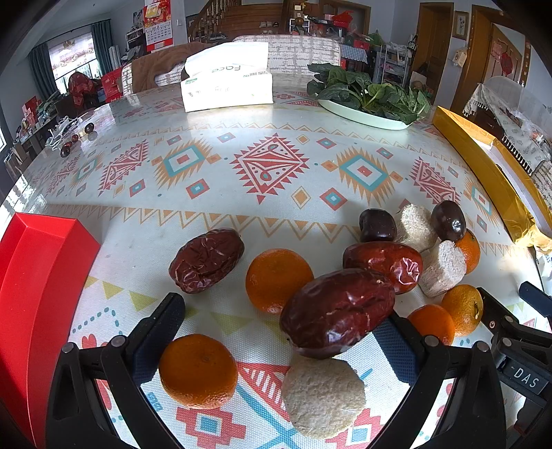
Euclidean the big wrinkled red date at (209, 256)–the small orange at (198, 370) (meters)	0.057
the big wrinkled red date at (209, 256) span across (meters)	0.026
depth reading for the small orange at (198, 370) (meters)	0.069
